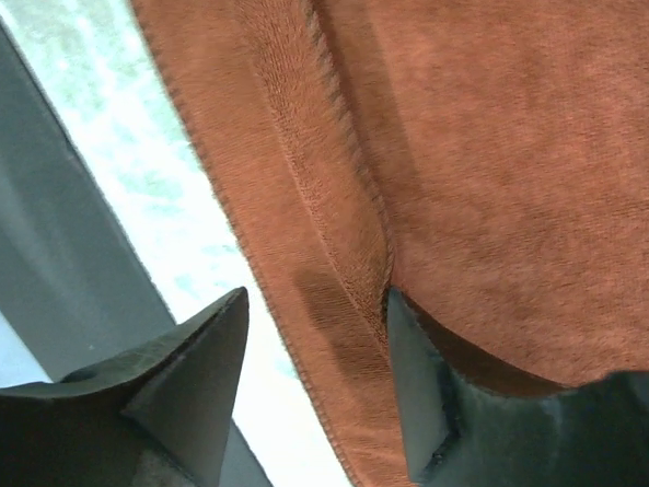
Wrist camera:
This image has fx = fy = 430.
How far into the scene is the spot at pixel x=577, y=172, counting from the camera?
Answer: 121mm.
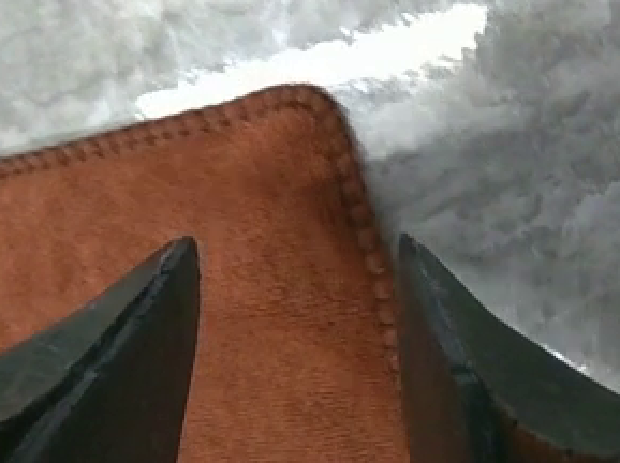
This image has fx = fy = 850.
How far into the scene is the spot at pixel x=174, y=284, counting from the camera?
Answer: 127mm.
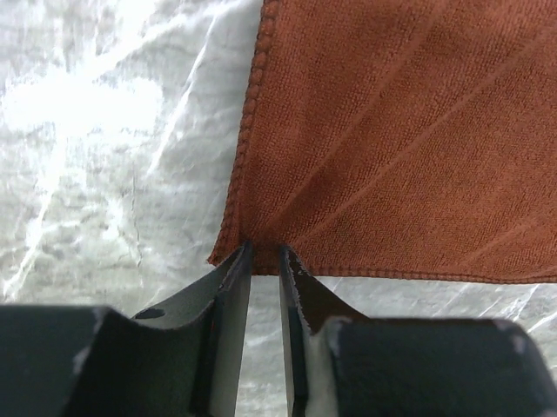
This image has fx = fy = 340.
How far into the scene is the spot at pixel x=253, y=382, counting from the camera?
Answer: 203mm.
